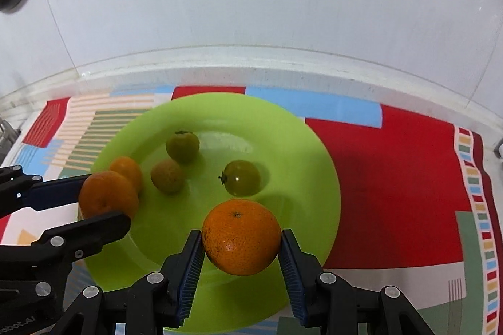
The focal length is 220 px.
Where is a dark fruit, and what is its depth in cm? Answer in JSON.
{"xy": [240, 176], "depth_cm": 15.7}
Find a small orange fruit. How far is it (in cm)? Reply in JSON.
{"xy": [240, 232], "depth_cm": 9.8}
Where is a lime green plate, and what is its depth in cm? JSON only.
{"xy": [232, 126], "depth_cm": 20.7}
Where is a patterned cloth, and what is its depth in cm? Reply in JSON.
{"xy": [418, 227], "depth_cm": 14.8}
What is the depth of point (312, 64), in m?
0.208
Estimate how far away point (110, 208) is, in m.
0.116
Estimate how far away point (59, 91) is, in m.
0.270
